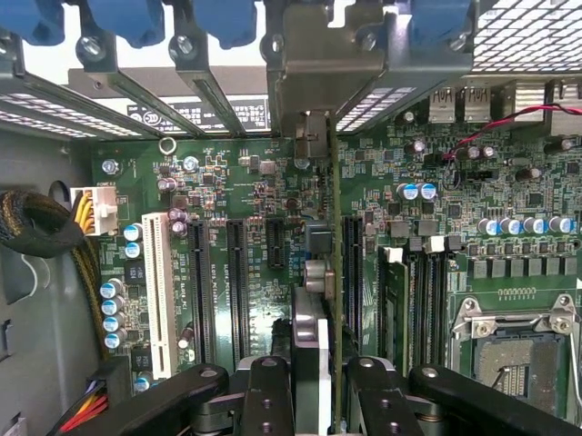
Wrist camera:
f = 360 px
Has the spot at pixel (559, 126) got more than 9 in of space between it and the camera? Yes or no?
No.
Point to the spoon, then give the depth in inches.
No spoon in view, so I can't say.
